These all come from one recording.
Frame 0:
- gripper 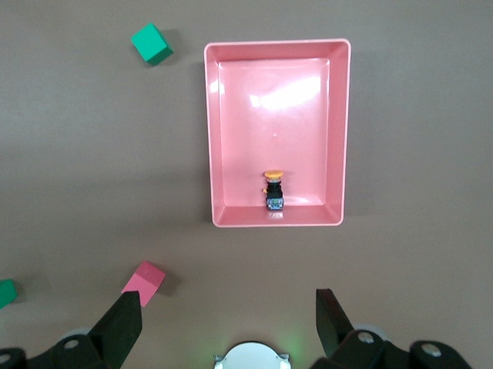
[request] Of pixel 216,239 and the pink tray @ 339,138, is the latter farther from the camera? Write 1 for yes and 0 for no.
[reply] 0
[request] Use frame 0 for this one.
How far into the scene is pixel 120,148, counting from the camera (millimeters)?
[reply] 631 millimetres from the camera.
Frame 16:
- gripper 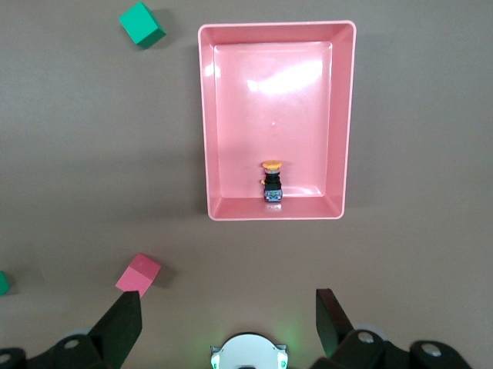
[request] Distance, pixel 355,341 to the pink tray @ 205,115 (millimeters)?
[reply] About 425 millimetres apart.
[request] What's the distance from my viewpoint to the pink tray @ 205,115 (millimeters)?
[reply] Depth: 478 millimetres.
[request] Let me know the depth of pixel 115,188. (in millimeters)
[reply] 630 millimetres.
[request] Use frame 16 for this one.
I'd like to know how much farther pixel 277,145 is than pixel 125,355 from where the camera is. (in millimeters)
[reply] By about 470 millimetres.
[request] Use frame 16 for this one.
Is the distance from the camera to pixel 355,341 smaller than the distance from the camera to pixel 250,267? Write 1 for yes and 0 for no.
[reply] 1
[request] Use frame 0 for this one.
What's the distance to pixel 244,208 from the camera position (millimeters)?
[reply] Close to 644 millimetres.
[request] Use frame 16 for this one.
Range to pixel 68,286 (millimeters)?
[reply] Maybe 699 millimetres.
